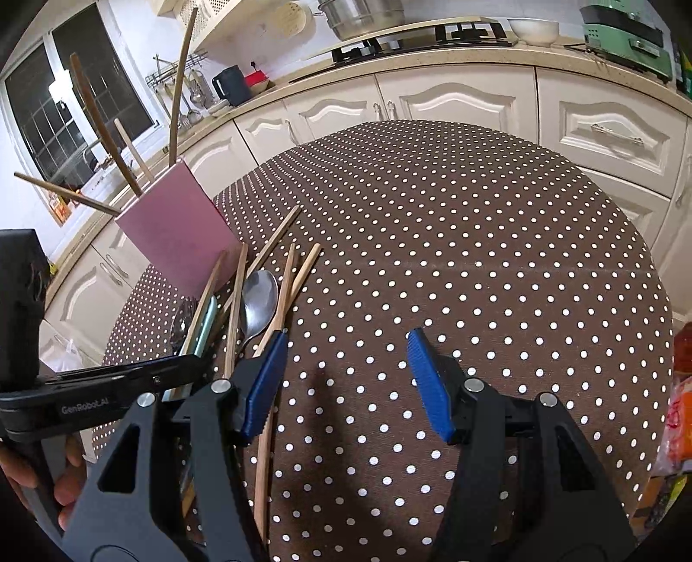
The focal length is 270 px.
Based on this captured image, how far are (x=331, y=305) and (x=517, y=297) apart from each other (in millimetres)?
111

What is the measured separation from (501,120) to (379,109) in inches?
12.80

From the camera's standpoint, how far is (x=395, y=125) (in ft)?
1.10

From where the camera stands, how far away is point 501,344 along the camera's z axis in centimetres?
11.2

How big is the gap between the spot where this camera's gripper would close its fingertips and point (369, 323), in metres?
0.02

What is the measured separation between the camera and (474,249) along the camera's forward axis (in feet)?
0.51

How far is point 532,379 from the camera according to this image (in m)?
0.09

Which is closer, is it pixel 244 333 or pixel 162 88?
pixel 244 333

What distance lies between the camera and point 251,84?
126.2 centimetres

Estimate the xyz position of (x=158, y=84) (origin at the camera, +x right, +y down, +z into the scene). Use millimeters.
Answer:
(-1127, -1097, 999)

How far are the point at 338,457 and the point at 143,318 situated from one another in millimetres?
268

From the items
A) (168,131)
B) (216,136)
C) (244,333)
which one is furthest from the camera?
(168,131)

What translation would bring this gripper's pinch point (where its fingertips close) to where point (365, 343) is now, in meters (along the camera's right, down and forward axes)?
(0.009, 0.004, 0.011)

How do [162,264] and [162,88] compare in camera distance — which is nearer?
[162,264]

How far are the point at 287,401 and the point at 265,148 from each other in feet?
3.77

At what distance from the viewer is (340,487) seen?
9.1cm

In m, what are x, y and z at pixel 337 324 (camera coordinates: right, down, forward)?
(-0.006, 0.033, 0.155)

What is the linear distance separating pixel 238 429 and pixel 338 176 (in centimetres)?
25.8

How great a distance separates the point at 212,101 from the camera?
1.31 m

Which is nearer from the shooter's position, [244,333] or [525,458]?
[525,458]

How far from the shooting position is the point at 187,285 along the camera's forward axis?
8.09 inches

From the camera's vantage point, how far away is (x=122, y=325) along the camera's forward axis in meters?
0.24

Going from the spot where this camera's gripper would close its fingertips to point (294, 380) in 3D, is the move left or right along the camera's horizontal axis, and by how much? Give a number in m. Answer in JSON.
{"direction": "left", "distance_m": 0.031}

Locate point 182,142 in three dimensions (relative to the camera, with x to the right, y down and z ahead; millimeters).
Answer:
(-756, -576, 958)

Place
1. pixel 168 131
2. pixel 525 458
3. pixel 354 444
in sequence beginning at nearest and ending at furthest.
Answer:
1. pixel 525 458
2. pixel 354 444
3. pixel 168 131

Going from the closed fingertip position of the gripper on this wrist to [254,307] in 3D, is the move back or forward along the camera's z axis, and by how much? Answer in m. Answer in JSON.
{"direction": "forward", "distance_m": 0.047}
